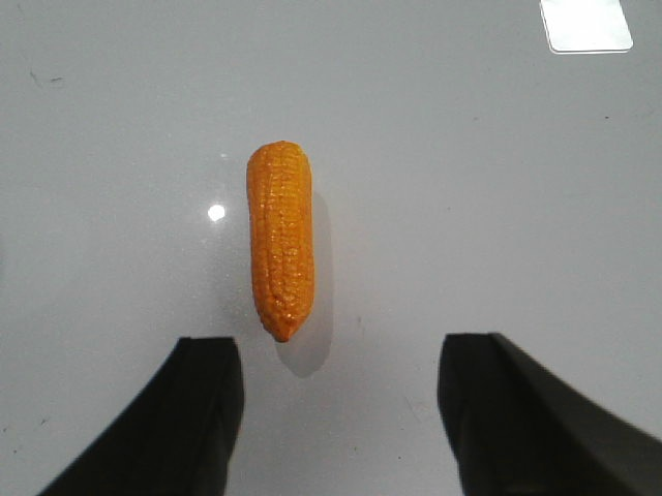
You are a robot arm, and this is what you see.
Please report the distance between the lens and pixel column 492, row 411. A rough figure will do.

9 cm.

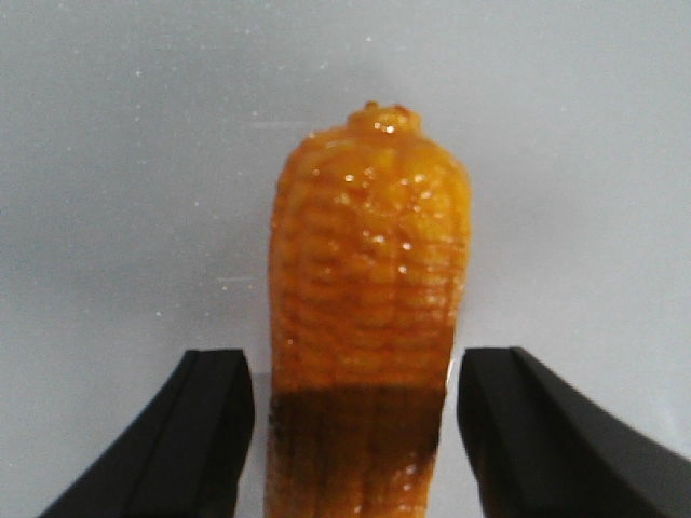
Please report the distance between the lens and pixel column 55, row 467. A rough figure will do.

15 cm.

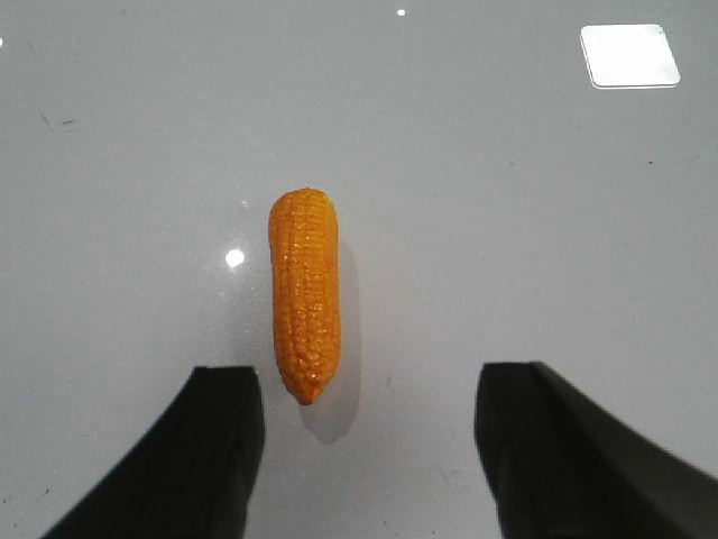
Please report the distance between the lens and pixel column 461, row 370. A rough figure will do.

33 cm.

